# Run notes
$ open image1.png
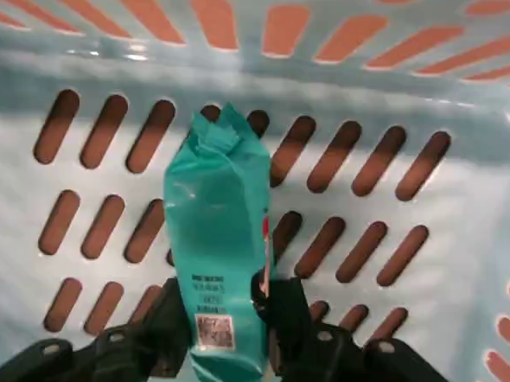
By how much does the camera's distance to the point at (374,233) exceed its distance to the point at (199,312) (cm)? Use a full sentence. From the camera, the point at (374,233) is more distant than the point at (199,312) by 5.5 centimeters.
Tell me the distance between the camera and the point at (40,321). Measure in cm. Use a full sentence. Seen from the camera, the point at (40,321) lies at a depth of 18.0 centimeters.
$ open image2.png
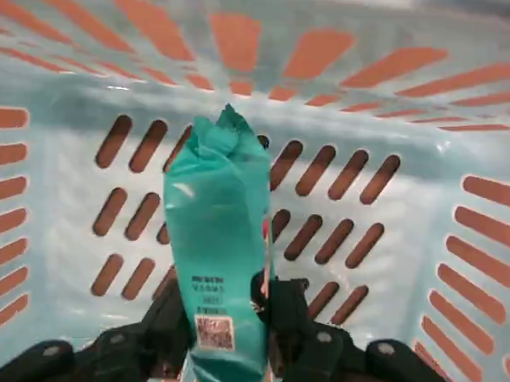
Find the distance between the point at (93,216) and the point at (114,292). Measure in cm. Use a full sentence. The point at (93,216) and the point at (114,292) sit about 5.8 centimeters from each other.
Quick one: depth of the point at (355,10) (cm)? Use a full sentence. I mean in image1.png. The distance between the lens and the point at (355,10) is 7.6 centimeters.
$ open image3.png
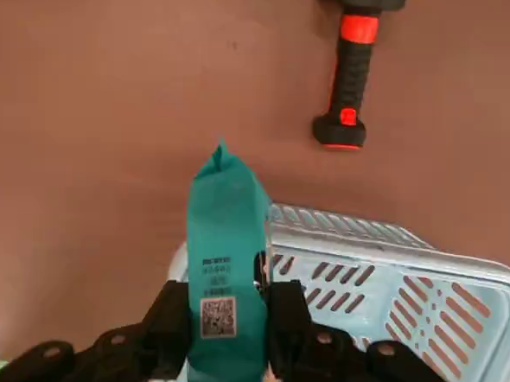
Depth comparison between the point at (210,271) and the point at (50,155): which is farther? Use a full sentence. Comparing the point at (50,155) and the point at (210,271), the more distant object is the point at (50,155).
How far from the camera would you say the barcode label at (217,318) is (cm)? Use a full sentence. The barcode label at (217,318) is at a depth of 11.3 centimeters.
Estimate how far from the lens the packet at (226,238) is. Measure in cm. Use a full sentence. The image puts the packet at (226,238) at a depth of 11.8 centimeters.
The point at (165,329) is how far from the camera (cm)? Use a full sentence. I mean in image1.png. The image puts the point at (165,329) at a depth of 10.5 centimeters.
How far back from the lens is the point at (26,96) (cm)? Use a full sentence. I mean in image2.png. Along the camera's viewing axis, the point at (26,96) is 18.4 centimeters out.
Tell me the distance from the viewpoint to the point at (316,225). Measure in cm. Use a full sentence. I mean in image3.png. The image puts the point at (316,225) at a depth of 35.0 centimeters.
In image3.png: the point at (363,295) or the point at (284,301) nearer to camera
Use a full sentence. Looking at the point at (363,295) and the point at (284,301), what sits nearer the lens is the point at (284,301).
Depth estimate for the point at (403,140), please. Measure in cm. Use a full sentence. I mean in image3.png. The estimated depth of the point at (403,140) from the camera is 41.5 centimeters.
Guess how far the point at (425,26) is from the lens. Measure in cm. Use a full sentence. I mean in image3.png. From the lens, the point at (425,26) is about 37.6 centimeters away.
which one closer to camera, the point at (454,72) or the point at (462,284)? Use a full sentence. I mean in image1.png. Of the point at (454,72) and the point at (462,284), the one in front from the camera's view is the point at (454,72).
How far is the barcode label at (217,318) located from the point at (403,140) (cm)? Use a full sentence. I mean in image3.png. The Euclidean distance from the barcode label at (217,318) to the point at (403,140) measures 37.6 centimeters.
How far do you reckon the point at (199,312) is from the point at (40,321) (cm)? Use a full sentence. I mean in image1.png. As the crow flies, the point at (199,312) to the point at (40,321) is 12.0 centimeters.
